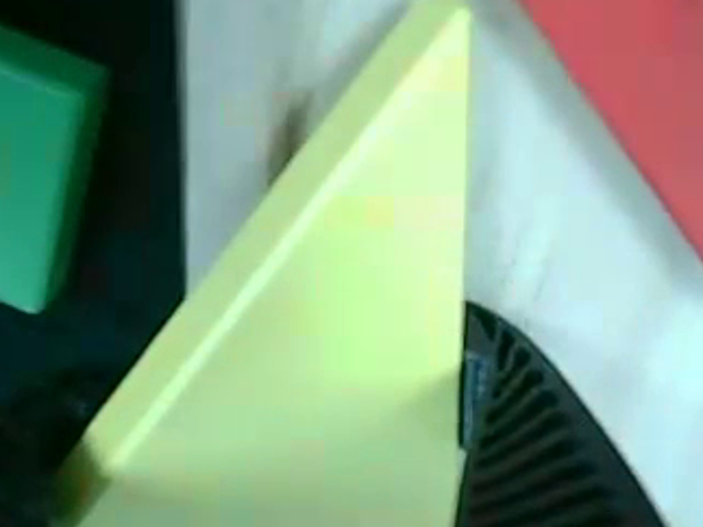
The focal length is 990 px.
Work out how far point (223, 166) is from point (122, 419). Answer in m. I get 0.030 m.
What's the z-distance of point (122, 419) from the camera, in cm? The camera is 10.3 cm from point (122, 419).
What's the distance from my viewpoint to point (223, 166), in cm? Close to 11.1 cm.
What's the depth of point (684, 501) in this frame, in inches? 5.4 in.
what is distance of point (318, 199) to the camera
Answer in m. Roughly 0.098 m.
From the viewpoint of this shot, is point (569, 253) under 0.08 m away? no
